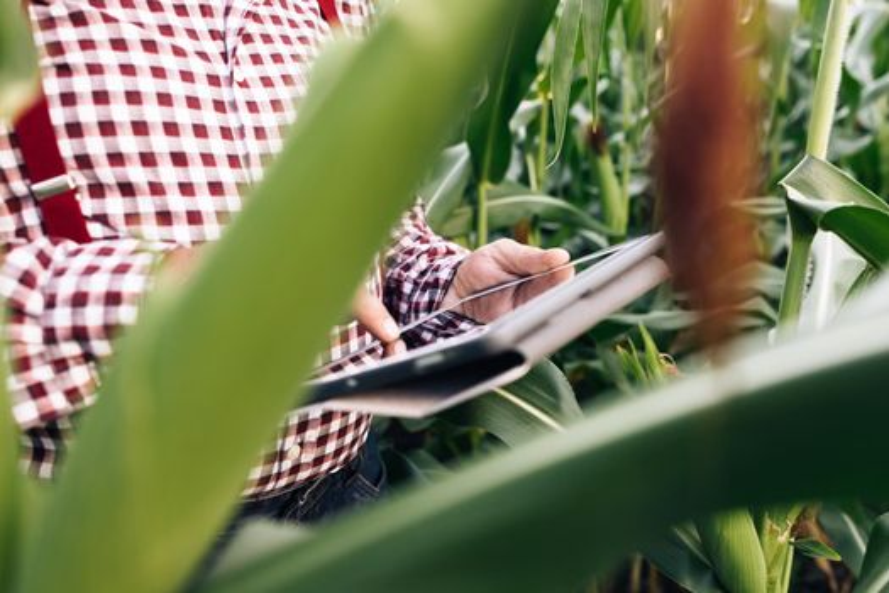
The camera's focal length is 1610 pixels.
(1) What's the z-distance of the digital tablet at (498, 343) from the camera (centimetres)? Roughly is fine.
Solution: About 88 cm.
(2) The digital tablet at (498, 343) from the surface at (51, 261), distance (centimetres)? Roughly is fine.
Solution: About 56 cm.
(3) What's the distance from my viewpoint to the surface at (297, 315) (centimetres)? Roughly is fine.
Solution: About 80 cm.
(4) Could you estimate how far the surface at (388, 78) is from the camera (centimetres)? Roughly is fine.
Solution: About 79 cm.
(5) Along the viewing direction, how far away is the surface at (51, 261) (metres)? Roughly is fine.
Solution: About 1.32 m.
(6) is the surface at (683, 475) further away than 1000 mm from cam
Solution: No.
